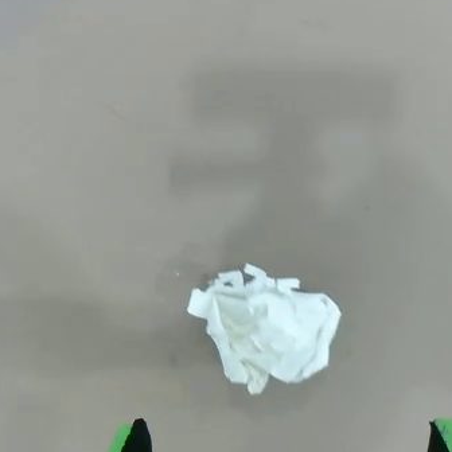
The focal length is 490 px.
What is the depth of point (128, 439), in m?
0.117
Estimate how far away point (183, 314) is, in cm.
19.8
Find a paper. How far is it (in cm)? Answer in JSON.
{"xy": [268, 327], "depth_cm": 16.8}
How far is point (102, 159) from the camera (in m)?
0.179
